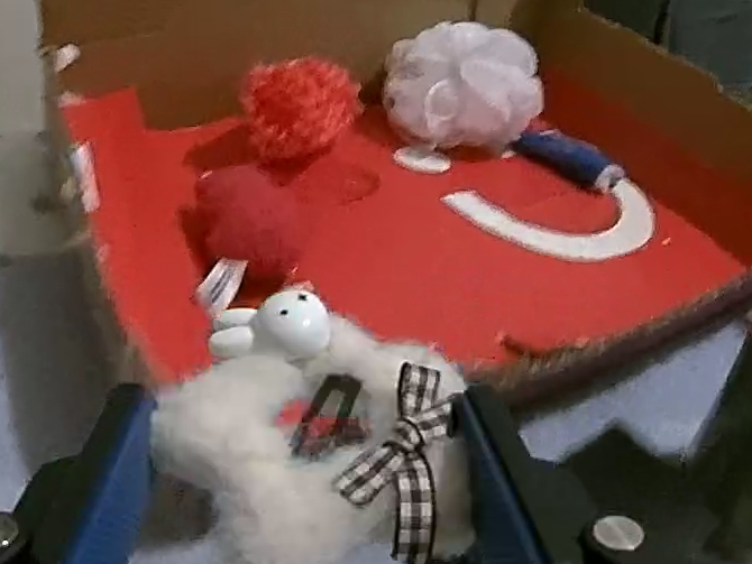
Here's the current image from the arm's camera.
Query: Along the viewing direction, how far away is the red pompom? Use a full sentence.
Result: The picture puts the red pompom at a depth of 11.2 in.
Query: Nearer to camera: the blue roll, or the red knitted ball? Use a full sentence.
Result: The blue roll and the red knitted ball differ in depth, and the closer of them is the red knitted ball.
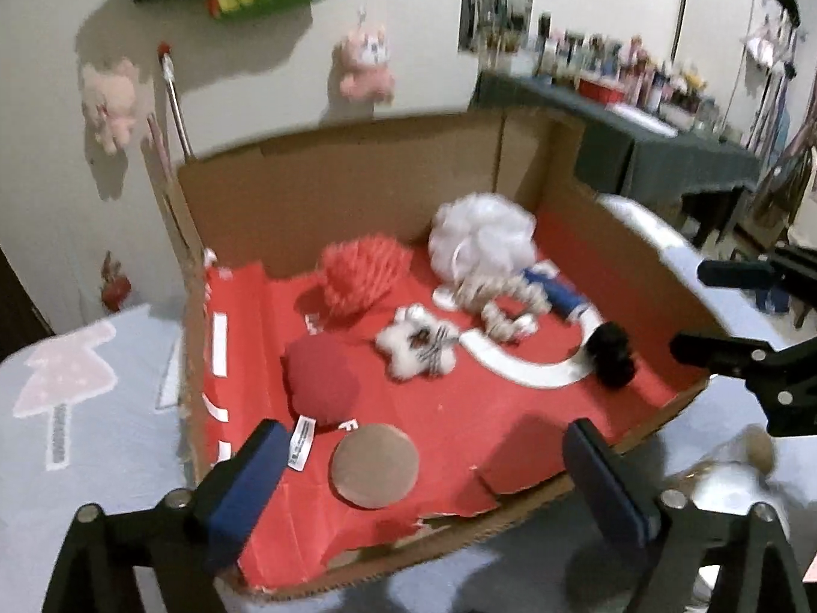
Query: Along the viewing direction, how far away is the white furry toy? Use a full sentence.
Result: The picture puts the white furry toy at a depth of 10.2 in.
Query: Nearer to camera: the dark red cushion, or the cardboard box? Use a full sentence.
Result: The dark red cushion and the cardboard box differ in depth, and the closer of them is the dark red cushion.
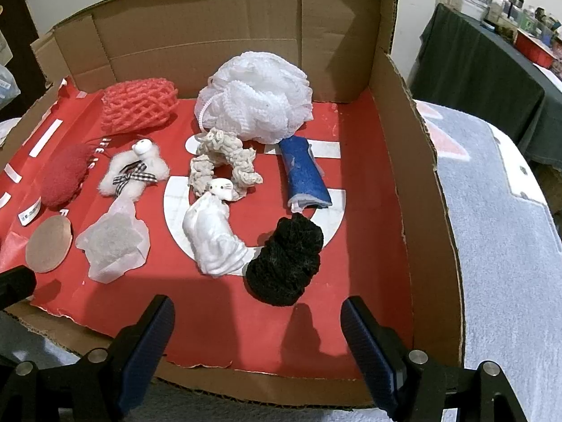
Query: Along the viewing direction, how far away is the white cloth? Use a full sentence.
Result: The picture puts the white cloth at a depth of 6.4 in.
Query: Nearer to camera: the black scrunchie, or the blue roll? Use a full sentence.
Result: The black scrunchie and the blue roll differ in depth, and the closer of them is the black scrunchie.
